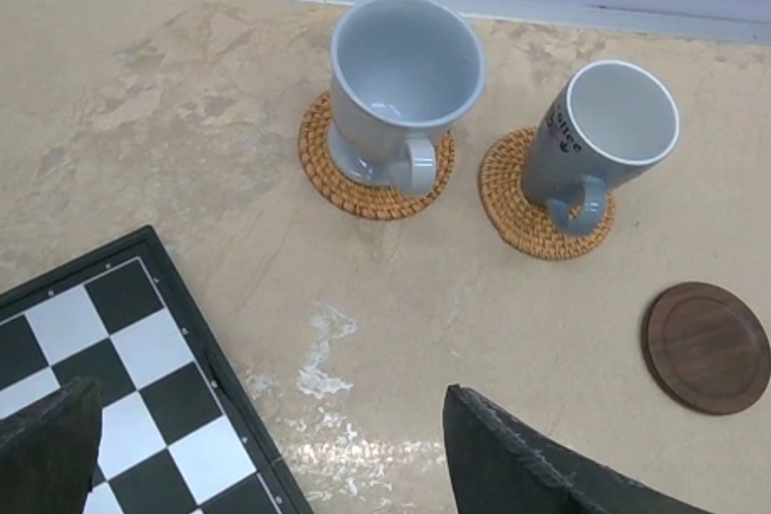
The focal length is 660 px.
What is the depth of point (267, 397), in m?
0.390
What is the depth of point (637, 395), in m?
0.419
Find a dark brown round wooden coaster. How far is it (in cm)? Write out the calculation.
Position in the image: (708, 357)
Opposite edges: (656, 298), (756, 399)
Apparent size = √((756 − 656)² + (399 − 298)²) = 142 px
True size ≈ 9.0 cm
Depth = focal length × true size ÷ apparent size = 660 × 9.0 ÷ 142 = 41.8 cm
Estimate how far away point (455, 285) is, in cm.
42.7
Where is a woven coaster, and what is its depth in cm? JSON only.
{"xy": [366, 201], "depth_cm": 43.2}
